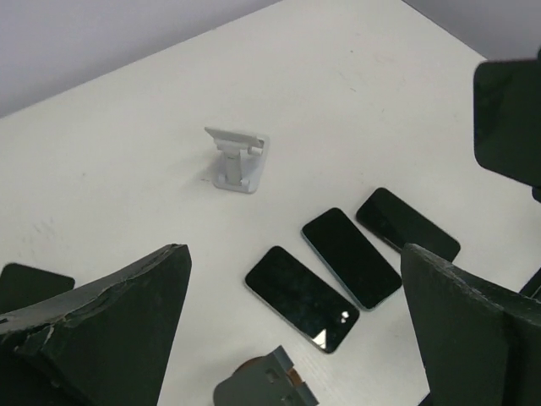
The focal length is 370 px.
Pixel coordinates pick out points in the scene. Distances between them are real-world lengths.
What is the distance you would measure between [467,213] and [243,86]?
432 mm

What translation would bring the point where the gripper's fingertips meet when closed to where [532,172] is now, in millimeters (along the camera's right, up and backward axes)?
(137, 38, -45)

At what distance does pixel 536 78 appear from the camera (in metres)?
0.176

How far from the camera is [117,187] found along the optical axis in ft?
1.818

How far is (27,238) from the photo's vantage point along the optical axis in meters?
0.513

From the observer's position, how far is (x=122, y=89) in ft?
2.140

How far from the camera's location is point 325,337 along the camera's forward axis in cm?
44.5

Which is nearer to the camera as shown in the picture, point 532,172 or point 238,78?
point 532,172

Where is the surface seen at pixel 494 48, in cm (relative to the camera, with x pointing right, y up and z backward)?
(48.2, 33.2, -75.1)

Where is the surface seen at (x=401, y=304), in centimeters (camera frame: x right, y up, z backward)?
(17.4, -13.5, -47.1)

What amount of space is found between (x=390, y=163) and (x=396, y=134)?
63 millimetres

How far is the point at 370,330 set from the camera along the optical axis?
1.496 feet

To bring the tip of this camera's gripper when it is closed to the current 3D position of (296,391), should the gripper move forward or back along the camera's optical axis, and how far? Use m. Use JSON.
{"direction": "forward", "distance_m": 0.220}

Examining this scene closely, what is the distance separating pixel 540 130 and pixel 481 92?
5.2cm

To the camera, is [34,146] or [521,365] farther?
[34,146]

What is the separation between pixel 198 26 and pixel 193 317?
0.553 meters

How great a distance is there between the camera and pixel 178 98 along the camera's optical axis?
2.113ft

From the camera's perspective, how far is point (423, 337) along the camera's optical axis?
11.8 centimetres

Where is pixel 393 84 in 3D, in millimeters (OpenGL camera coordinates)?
(231, 222, -673)

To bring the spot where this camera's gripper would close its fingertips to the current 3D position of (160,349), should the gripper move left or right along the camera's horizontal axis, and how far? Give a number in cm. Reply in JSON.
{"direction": "left", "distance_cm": 4.5}

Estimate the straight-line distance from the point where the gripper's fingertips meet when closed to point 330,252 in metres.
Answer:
0.361

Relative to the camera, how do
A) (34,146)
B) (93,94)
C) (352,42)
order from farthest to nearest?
(352,42), (93,94), (34,146)

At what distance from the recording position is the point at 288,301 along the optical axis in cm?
46.6

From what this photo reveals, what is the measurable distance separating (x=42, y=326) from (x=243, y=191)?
478 millimetres

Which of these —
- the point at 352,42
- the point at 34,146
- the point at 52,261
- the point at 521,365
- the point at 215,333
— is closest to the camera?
the point at 521,365

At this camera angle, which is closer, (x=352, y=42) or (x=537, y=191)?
(x=537, y=191)

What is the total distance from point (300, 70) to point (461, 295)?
2.144 ft
